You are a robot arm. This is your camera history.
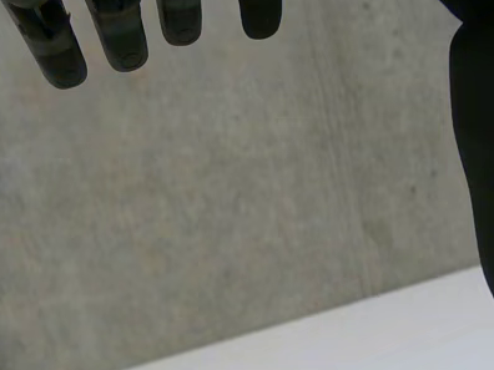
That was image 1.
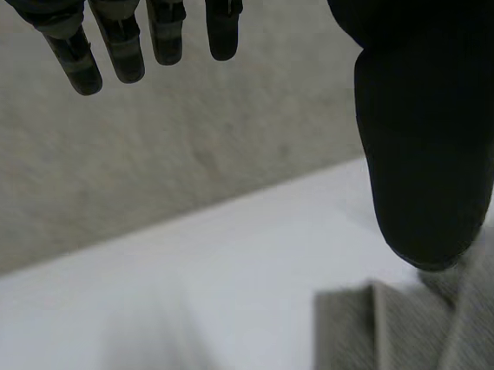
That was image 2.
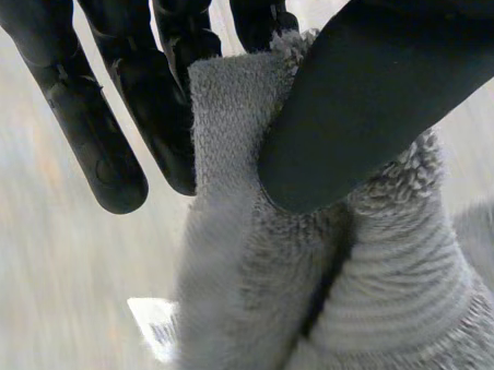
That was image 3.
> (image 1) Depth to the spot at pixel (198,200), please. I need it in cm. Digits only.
70.2
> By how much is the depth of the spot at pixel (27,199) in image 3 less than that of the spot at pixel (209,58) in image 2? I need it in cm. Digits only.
8.5
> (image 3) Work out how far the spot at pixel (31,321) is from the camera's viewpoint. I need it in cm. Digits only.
54.1
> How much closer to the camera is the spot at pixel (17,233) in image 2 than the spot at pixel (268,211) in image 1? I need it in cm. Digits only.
13.6
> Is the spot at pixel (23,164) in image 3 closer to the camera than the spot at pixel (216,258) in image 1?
yes
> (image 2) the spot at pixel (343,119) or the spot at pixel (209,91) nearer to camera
spot at pixel (209,91)
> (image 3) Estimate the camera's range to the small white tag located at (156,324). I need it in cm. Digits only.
55.9
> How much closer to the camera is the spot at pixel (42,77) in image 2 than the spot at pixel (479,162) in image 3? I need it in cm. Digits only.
11.3
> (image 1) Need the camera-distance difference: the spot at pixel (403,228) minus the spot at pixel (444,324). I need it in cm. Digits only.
12.4
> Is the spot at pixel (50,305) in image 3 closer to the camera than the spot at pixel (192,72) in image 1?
yes
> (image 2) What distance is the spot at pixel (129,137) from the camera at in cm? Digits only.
62.1
